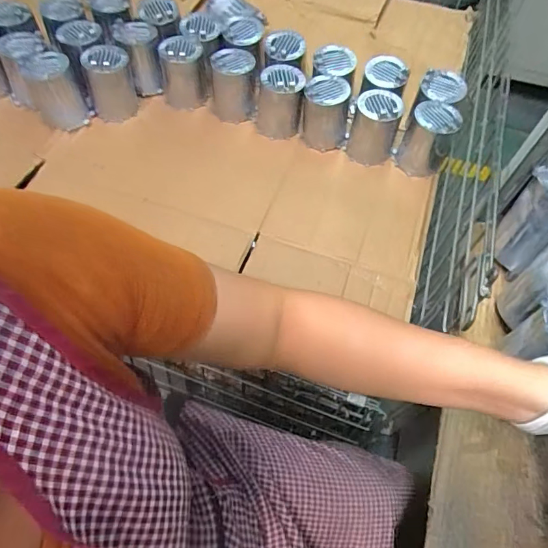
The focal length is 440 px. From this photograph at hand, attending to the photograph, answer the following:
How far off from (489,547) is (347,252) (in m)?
0.455

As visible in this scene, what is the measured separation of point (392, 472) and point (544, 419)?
44.9 centimetres

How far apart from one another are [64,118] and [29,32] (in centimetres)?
17.8

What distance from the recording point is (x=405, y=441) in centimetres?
115.1

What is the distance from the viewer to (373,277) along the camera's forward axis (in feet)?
2.427

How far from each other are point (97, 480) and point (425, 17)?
1199 millimetres

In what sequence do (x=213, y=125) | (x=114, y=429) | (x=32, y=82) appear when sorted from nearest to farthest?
(x=114, y=429)
(x=32, y=82)
(x=213, y=125)

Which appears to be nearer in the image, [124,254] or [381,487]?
[124,254]

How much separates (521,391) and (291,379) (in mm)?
598

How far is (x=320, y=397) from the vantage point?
86.2 cm

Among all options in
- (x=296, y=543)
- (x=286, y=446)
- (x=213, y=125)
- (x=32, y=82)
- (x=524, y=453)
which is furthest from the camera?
(x=213, y=125)

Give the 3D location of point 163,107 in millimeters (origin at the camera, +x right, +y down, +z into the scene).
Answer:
(-240, -363, 947)

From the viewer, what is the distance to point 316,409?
88.3 centimetres

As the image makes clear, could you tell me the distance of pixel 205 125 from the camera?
925 millimetres

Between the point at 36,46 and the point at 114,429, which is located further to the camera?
the point at 36,46

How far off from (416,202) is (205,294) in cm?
58.0

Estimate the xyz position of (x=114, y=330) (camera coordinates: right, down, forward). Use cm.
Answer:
(-9.8, 3.5, 26.8)

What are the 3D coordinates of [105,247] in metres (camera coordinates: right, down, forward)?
(-0.102, -0.016, 0.264)

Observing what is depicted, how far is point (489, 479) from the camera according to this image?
0.443 metres

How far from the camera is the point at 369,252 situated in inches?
29.44

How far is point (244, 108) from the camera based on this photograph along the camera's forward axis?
92.0cm

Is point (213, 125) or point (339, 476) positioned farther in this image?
point (213, 125)

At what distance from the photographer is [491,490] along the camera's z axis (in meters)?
0.439
